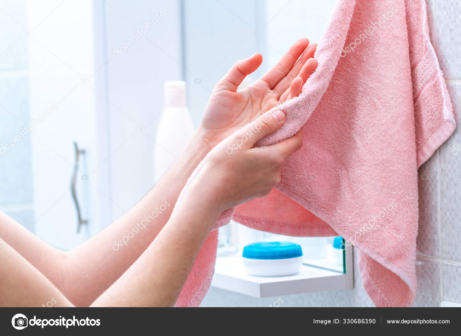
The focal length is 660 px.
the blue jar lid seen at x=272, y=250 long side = 8.4 centimetres.
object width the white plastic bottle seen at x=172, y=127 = 6.3 centimetres.
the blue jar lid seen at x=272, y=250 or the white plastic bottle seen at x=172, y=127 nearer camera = The blue jar lid.
